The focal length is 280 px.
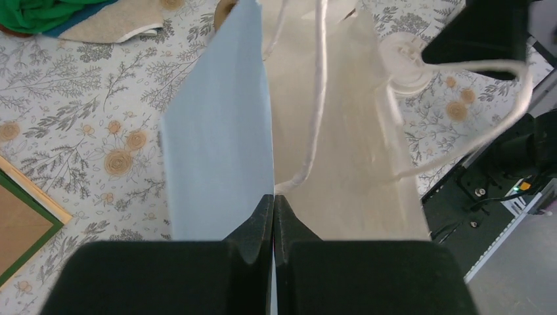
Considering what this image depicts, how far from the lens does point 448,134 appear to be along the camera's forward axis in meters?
0.48

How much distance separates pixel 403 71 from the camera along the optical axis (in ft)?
1.20

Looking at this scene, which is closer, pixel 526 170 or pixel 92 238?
pixel 92 238

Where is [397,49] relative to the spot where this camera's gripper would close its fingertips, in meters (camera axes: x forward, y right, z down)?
(0.220, 0.156, -0.165)

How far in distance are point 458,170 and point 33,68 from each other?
69.5 centimetres

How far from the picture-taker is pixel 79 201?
1.290 feet

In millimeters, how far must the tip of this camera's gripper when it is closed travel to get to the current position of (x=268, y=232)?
55

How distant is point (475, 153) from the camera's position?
0.48 metres

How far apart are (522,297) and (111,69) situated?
0.73m

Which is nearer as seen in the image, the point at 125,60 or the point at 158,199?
the point at 158,199

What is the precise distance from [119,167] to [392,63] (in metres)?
0.41

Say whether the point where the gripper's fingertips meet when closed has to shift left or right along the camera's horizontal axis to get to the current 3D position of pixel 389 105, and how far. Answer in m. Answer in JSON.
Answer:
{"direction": "right", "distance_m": 0.091}

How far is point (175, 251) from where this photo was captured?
0.111ft

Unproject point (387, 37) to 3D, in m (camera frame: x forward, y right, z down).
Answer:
(0.371, 0.142, -0.163)

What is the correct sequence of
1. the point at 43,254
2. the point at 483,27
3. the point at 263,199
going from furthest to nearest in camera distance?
the point at 43,254 → the point at 483,27 → the point at 263,199

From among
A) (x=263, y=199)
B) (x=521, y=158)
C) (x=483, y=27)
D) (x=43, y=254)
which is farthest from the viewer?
(x=521, y=158)

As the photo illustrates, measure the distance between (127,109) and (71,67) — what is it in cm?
11.3

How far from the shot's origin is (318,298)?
3.0 cm

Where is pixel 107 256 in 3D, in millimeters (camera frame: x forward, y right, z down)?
(33, -20, 11)

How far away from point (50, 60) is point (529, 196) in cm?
80.8

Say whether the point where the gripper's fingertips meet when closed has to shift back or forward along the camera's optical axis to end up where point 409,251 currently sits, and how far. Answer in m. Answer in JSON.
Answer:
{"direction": "back", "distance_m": 0.116}

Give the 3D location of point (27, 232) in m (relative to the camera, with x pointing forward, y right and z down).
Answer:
(0.366, -0.330, 0.095)

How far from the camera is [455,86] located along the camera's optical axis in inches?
19.95

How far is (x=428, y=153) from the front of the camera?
47.2 centimetres

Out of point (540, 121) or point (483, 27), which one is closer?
point (483, 27)

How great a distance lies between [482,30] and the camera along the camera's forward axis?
7.90 inches

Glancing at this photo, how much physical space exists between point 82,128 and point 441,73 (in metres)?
0.60
